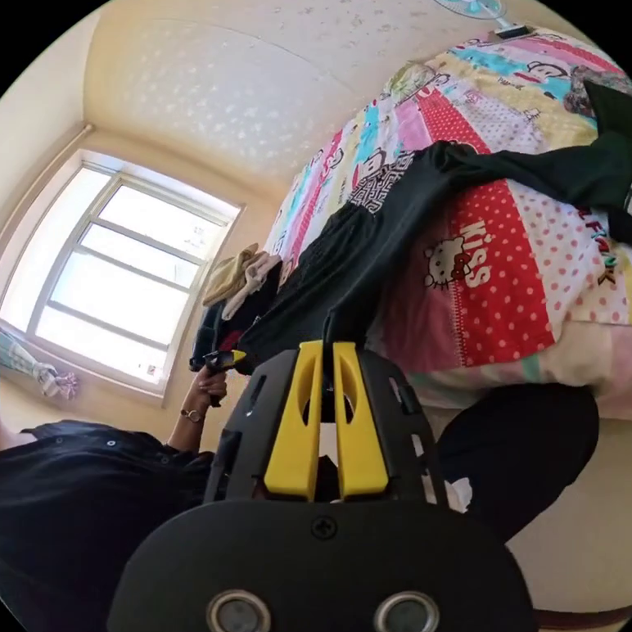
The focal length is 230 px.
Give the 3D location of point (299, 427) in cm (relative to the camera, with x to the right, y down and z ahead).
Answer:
(-0.6, 3.6, 6.9)

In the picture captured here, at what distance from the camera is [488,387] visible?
22.4 cm

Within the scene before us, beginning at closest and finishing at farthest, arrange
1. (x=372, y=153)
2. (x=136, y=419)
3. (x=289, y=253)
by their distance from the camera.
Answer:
(x=372, y=153) < (x=289, y=253) < (x=136, y=419)

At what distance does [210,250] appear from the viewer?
6.377 feet

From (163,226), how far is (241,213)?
75.0 cm

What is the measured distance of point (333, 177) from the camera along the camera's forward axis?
0.919 metres

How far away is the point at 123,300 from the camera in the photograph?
1.510 meters

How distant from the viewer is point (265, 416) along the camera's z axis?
0.073 m

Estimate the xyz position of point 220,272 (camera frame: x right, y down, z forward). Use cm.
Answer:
(-39.3, -18.9, 90.9)

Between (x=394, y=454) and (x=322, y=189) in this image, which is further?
(x=322, y=189)

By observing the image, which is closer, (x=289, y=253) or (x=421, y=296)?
(x=421, y=296)

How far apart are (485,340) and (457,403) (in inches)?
5.24

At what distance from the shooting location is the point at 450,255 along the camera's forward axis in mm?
273

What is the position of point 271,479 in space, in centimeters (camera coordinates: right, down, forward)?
(-1.3, 4.6, 5.4)

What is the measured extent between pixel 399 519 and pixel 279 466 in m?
0.037

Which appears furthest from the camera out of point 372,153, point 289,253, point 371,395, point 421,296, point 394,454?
point 289,253

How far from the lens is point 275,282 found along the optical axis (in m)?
0.917

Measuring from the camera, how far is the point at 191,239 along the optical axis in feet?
6.293

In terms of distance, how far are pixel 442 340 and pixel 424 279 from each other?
90mm

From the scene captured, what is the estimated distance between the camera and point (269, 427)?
69 millimetres

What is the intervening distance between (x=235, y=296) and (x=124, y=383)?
1341mm

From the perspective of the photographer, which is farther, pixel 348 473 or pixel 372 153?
pixel 372 153

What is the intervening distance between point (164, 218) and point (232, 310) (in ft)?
5.662
